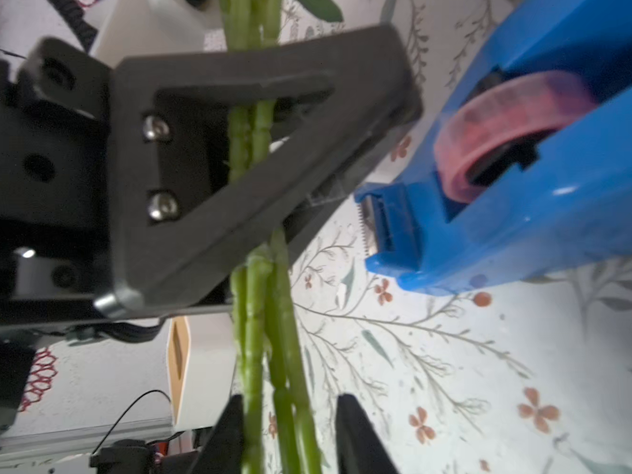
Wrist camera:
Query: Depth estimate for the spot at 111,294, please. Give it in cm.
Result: 7.5cm
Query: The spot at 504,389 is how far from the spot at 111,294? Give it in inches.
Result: 5.4in
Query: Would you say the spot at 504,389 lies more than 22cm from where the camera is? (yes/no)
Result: No
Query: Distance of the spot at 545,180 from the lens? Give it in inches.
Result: 3.1in
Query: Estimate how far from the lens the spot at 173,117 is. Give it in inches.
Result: 3.4in
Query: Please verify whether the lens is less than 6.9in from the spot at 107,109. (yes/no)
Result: Yes
